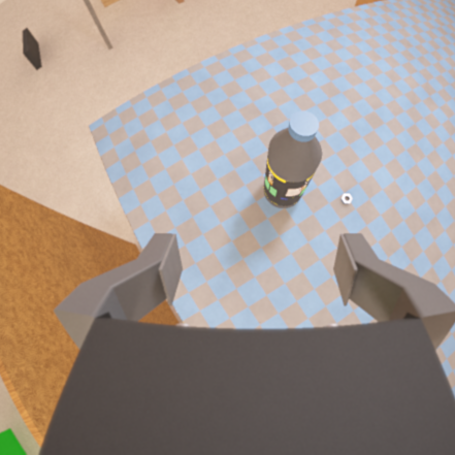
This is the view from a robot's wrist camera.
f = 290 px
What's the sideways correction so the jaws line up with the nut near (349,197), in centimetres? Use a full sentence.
The horizontal offset in the image from the tool tip to the nut near (349,197) is 15.7 cm to the right.
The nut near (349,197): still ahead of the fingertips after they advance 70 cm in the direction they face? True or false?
false
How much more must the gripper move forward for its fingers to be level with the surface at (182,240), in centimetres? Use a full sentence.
The forward distance from the fingertips along the gripper's axis to the surface at (182,240) is 27.8 cm.
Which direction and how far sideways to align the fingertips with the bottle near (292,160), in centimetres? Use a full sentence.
The lateral shift required before the jaws line up with the bottle near (292,160) is 3.9 cm to the right.
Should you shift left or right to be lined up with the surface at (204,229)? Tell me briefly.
The surface at (204,229) lies to the gripper's left.
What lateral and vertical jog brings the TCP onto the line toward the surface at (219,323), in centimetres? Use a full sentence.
Lining up the fingers on the surface at (219,323) means moving them 5.8 cm to the left and 29.4 cm down.
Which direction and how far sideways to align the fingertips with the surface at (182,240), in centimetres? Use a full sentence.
The horizontal offset in the image from the tool tip to the surface at (182,240) is 12.2 cm to the left.
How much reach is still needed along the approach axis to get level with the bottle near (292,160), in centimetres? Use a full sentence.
To be level with the bottle near (292,160), the gripper must still advance 21.0 cm.
